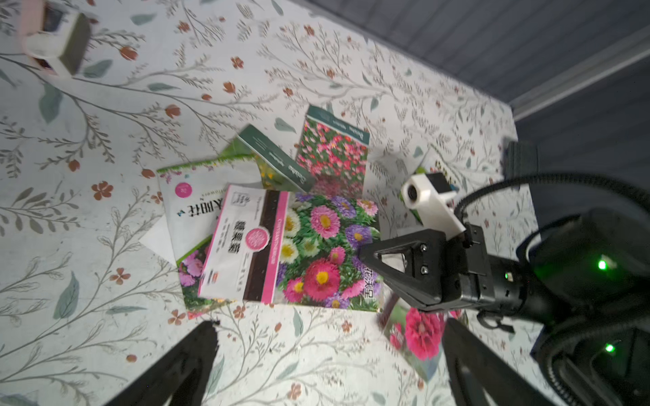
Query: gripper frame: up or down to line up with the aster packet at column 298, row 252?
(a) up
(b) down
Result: b
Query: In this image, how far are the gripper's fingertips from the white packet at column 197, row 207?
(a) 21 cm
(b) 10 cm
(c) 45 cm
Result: a
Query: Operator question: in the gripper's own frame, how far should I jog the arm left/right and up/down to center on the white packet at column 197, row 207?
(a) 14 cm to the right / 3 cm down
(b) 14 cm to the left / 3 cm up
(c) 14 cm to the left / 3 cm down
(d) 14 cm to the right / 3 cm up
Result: c
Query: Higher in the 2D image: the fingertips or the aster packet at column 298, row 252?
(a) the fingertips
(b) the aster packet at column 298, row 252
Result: b
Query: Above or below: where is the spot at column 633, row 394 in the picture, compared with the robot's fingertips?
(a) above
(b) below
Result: b
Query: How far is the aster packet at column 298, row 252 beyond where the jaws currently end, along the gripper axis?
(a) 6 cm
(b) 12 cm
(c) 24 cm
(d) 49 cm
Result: b
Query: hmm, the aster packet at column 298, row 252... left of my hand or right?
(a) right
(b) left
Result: b
